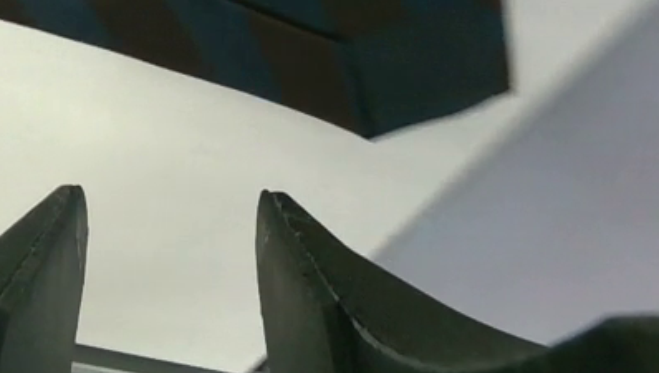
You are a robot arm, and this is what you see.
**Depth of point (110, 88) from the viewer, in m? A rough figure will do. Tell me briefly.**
Looking through the camera, point (110, 88) is about 0.23 meters away.

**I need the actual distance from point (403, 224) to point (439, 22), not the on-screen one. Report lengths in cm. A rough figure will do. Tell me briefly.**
The distance from point (403, 224) to point (439, 22) is 11 centimeters.

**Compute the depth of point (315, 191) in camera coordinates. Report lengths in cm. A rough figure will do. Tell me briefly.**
The range from the camera to point (315, 191) is 29 centimeters.

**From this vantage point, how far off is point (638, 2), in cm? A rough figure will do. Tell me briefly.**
The distance between the lens and point (638, 2) is 23 centimeters.

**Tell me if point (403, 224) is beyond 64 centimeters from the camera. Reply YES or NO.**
NO

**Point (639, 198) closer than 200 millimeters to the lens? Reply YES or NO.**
NO

